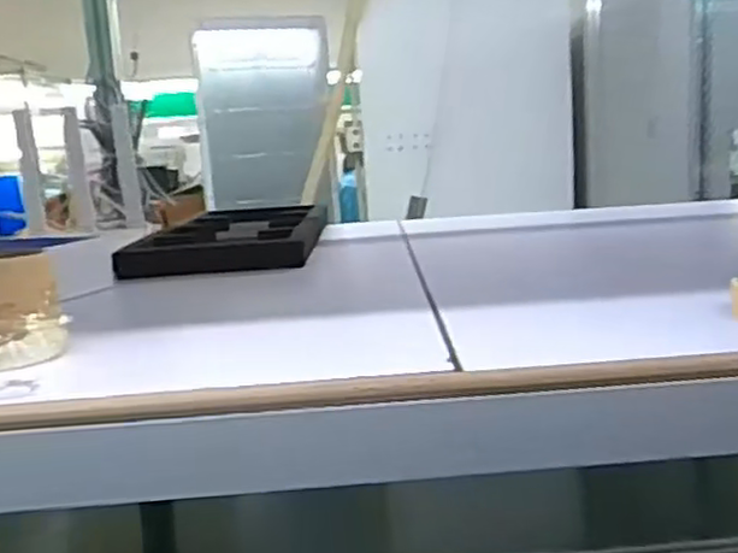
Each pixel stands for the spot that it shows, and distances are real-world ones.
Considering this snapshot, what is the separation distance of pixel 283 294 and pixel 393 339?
0.482ft

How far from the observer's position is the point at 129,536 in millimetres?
1521

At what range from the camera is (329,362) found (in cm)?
84.8

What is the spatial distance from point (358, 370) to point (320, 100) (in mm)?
2212

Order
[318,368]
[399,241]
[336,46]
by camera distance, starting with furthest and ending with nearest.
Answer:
[336,46] → [399,241] → [318,368]

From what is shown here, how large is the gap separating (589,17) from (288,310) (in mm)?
2047

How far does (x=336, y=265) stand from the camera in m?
1.00

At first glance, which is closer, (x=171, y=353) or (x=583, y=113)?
(x=171, y=353)

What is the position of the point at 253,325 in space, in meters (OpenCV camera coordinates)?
(-0.128, 0.055, 0.896)

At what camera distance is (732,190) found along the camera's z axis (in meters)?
2.49

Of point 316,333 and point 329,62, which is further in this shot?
point 329,62

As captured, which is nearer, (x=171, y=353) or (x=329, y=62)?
(x=171, y=353)

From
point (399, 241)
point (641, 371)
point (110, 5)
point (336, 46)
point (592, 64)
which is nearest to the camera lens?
point (641, 371)

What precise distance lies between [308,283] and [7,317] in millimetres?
426

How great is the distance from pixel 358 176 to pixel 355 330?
6.855 feet

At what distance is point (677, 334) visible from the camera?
4.276ft

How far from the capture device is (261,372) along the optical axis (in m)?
0.86

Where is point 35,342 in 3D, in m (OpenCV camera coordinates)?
(-0.231, 0.046, 0.570)

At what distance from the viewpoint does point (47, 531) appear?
166.8 centimetres

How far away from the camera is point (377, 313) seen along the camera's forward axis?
899mm

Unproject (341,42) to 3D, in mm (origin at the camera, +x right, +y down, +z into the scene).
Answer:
(-95, -811, 2777)

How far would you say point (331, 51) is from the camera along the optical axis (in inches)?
111.20

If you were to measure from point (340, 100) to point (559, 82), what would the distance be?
2.538ft
